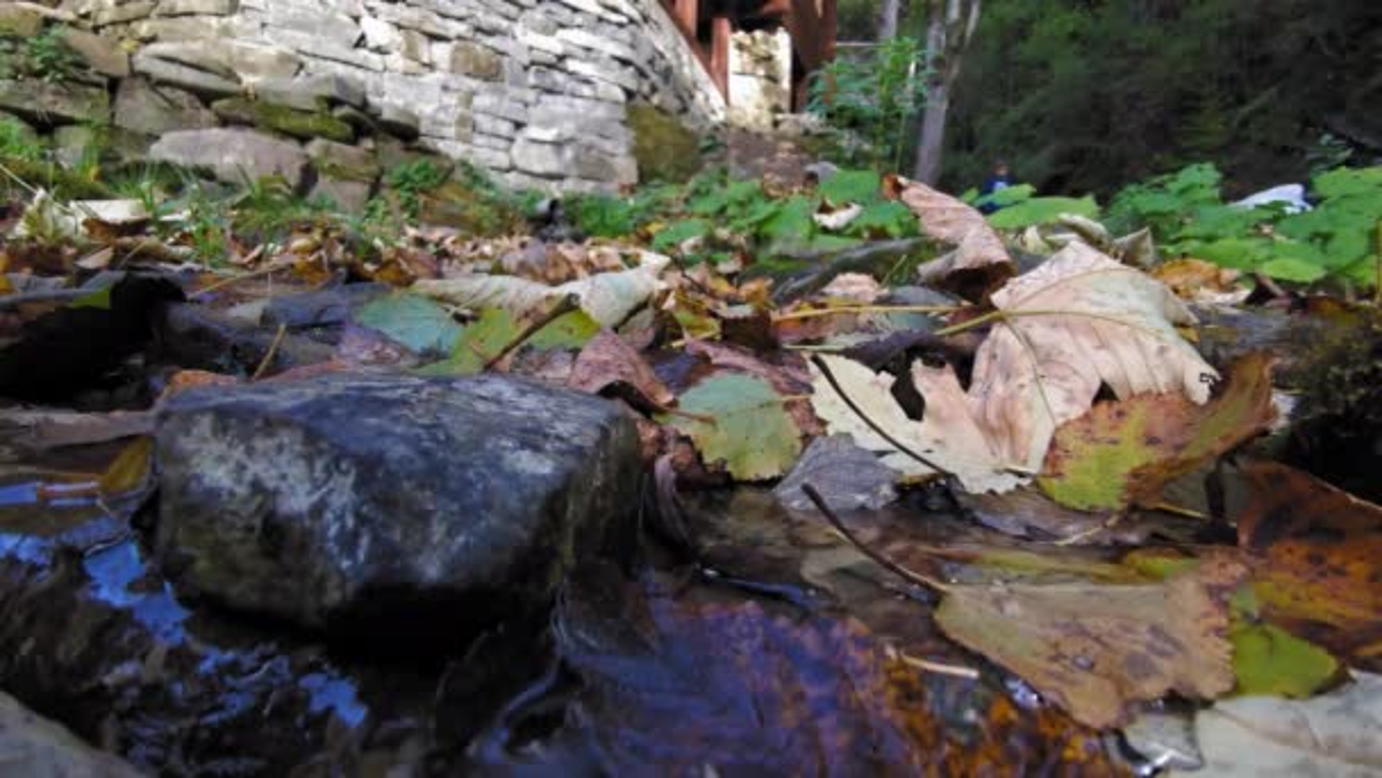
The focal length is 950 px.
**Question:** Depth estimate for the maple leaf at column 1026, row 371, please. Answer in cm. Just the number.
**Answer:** 38.6

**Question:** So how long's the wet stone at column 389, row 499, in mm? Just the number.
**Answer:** 129

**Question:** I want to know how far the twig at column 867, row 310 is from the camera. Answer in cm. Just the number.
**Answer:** 46.8

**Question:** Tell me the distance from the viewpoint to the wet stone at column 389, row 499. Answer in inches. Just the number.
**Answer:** 10.0

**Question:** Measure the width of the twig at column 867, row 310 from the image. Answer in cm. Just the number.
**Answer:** 0.3

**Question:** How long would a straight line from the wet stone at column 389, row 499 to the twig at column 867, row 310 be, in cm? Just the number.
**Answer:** 28.0

